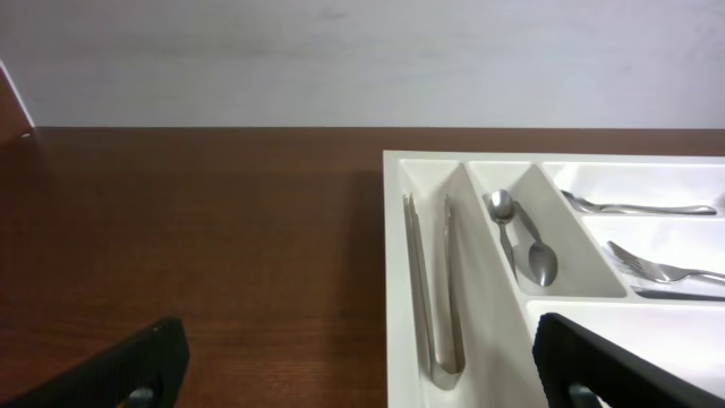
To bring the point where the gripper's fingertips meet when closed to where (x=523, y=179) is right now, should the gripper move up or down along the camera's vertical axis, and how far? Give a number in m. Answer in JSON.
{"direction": "up", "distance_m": 0.063}

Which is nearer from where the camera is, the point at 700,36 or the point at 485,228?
the point at 485,228

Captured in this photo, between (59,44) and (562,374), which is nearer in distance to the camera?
(562,374)

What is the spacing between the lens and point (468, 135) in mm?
580

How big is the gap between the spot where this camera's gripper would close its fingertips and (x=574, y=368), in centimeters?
4.9

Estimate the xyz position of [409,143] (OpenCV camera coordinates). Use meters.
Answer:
(0.069, -0.093, 0.558)

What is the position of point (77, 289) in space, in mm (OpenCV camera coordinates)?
(-253, 75, 321)

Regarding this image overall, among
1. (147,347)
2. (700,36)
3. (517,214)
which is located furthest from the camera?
(700,36)

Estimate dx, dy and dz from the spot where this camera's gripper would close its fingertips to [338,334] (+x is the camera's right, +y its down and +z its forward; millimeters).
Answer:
(-19, 67, 189)

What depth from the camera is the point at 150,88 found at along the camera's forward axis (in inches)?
22.45

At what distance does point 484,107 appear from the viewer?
23.21 inches

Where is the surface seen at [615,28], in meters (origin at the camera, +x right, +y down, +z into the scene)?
(0.363, -0.254, 0.525)

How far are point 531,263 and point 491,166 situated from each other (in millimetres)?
124

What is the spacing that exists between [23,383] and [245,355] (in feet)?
0.488

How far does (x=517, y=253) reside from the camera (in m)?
0.369

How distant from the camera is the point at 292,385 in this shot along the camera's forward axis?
251 millimetres

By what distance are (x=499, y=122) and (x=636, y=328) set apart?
0.413 metres

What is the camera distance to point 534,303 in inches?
9.94

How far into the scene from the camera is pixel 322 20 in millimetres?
521

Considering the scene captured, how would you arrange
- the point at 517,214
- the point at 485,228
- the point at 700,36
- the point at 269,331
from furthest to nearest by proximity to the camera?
the point at 700,36 > the point at 517,214 > the point at 485,228 > the point at 269,331

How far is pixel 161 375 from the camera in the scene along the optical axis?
0.084m

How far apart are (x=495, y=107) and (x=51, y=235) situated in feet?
1.995

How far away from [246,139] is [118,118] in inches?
8.90

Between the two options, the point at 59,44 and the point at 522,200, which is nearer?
the point at 522,200

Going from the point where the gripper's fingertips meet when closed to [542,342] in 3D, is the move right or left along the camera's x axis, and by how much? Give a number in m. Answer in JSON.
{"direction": "right", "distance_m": 0.046}

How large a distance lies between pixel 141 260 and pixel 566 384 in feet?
1.229

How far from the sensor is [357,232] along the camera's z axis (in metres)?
0.386
